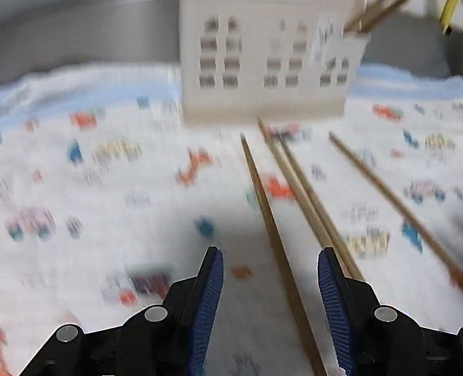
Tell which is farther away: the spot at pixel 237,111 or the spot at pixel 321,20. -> the spot at pixel 237,111
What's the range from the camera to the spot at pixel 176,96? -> 13.8 inches
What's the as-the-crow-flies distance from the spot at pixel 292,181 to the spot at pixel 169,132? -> 5.3 inches
